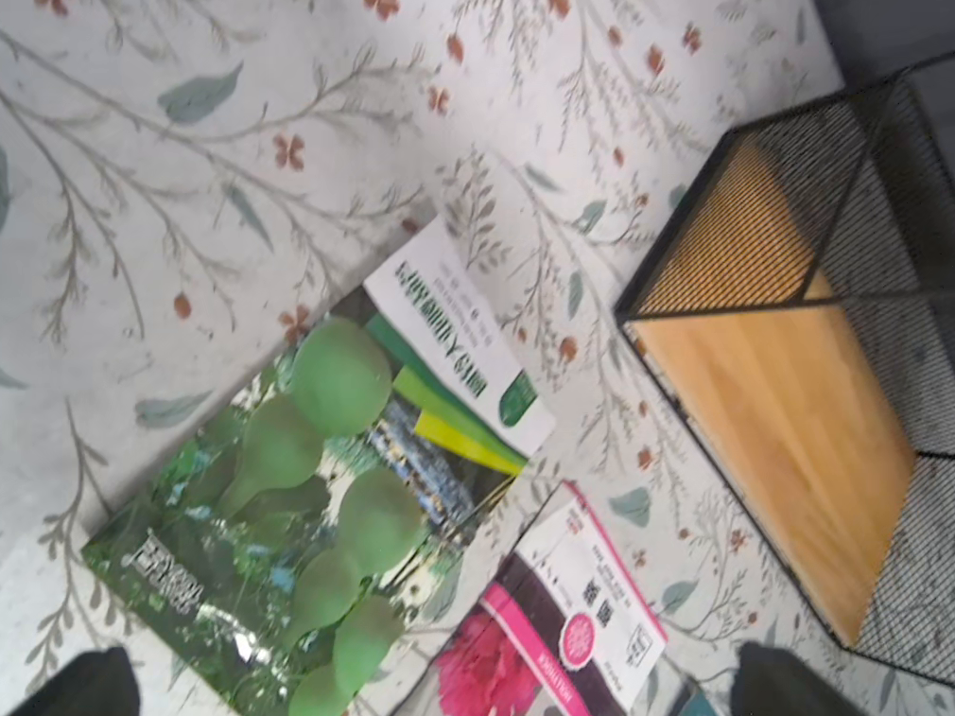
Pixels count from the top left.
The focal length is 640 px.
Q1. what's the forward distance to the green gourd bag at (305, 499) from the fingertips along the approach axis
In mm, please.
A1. 125

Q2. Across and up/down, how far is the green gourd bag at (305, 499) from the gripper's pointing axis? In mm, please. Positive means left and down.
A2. (45, 79)

